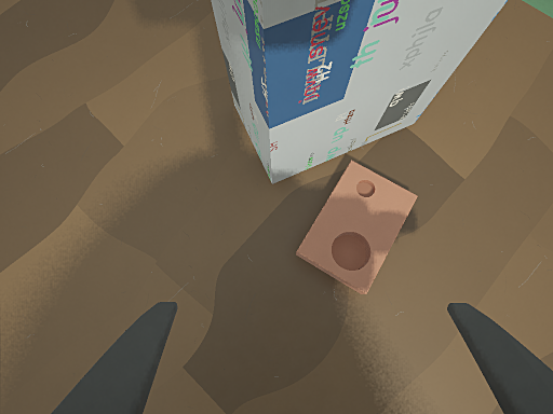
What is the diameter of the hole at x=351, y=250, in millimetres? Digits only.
23
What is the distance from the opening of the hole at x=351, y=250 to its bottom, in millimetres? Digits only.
11
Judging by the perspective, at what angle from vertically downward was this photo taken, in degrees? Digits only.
16
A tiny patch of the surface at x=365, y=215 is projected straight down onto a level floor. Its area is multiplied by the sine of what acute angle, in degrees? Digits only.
90
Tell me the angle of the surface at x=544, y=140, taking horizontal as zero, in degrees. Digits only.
0
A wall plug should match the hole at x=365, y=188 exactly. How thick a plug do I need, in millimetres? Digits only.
11
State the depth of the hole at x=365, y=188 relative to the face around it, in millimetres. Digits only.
5
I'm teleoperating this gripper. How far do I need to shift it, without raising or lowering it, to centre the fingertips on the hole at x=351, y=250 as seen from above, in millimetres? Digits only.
42
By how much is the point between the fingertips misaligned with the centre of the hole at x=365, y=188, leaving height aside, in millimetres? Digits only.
80
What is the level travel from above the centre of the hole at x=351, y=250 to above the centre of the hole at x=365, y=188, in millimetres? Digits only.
40
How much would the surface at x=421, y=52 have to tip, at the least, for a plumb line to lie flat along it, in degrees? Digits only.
0
